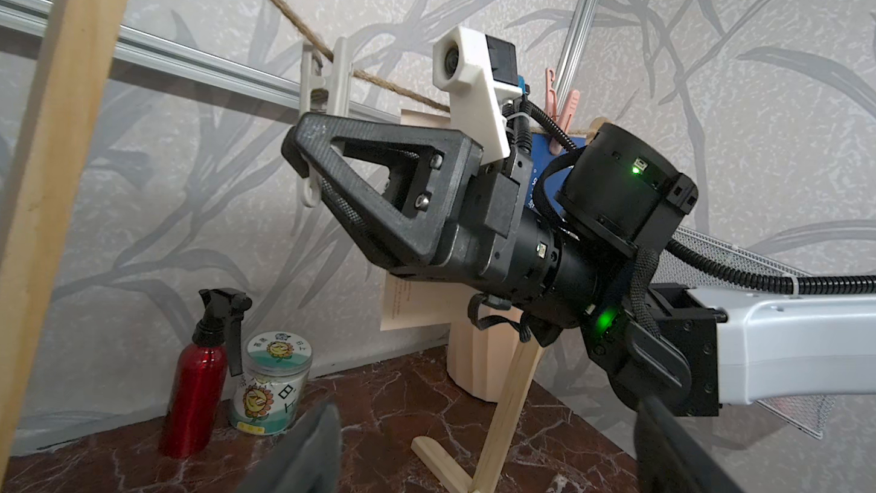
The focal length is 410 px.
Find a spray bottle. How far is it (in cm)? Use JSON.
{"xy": [201, 367], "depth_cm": 42.4}
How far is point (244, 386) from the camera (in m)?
0.484
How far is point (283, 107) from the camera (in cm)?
52.3
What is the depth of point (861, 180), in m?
0.618
